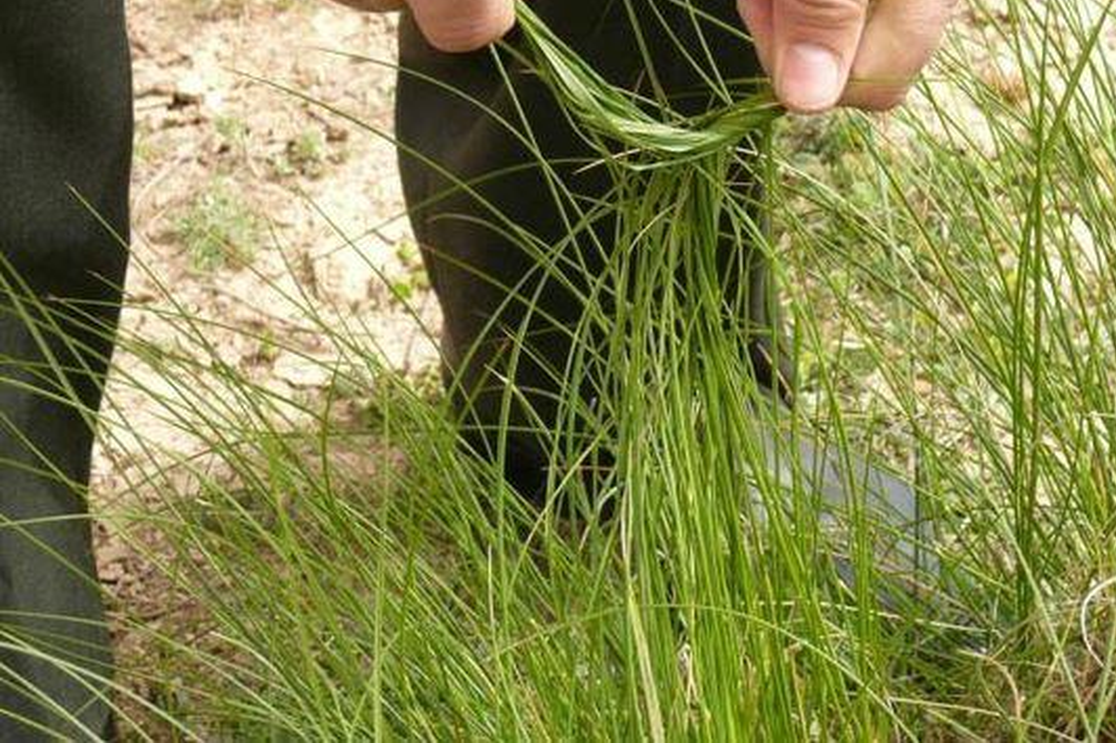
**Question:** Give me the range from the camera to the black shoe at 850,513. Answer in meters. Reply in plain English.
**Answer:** The black shoe at 850,513 lies at roughly 2.019 meters from the camera.

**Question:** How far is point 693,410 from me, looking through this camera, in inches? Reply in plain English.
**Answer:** The depth of point 693,410 is 76.4 inches.

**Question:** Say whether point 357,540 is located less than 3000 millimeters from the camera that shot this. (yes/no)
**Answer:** yes

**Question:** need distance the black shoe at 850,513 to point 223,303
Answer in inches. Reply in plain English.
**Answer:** Point 223,303 lies at a distance from the black shoe at 850,513 of about 44.9 inches.

